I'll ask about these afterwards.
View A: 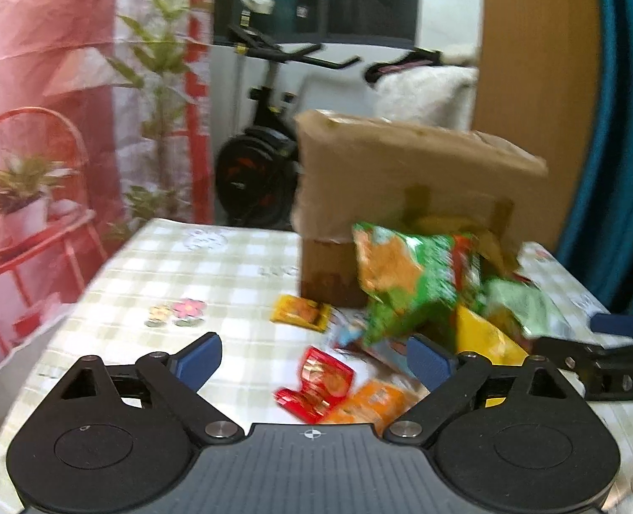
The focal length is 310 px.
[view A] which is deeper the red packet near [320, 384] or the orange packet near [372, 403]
Between the orange packet near [372, 403] and the red packet near [320, 384], the one that lies farther from the camera is the red packet.
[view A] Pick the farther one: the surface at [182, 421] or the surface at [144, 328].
Out of the surface at [182, 421] and the surface at [144, 328], the one further from the camera is the surface at [144, 328].
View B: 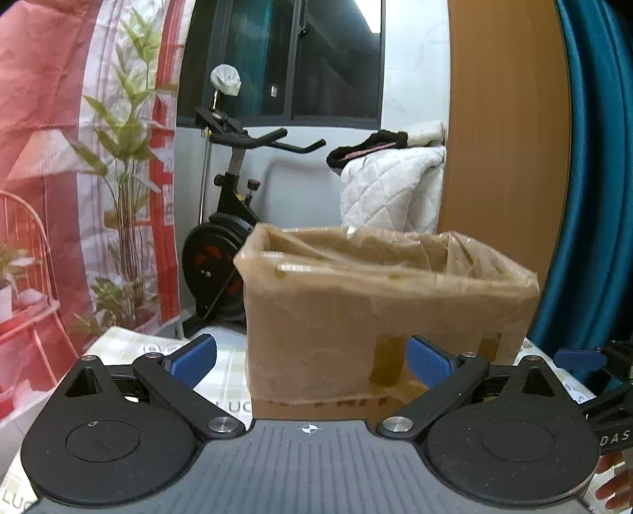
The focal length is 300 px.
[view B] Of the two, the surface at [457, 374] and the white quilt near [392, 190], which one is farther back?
For the surface at [457, 374] versus the white quilt near [392, 190], the deeper object is the white quilt near [392, 190].
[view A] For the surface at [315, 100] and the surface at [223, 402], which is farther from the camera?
Comparing the surface at [223, 402] and the surface at [315, 100], the more distant object is the surface at [315, 100].
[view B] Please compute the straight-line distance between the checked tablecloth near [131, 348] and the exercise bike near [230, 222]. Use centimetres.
The vector from the checked tablecloth near [131, 348] to the exercise bike near [230, 222] has a length of 85.3 cm.
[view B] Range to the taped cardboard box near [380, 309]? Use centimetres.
The depth of the taped cardboard box near [380, 309] is 22.0 cm.
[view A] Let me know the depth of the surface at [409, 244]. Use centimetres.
Relative to the camera, the surface at [409, 244] sits at a depth of 26.6 cm.
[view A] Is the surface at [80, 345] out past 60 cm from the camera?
no
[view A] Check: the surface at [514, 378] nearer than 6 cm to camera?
no
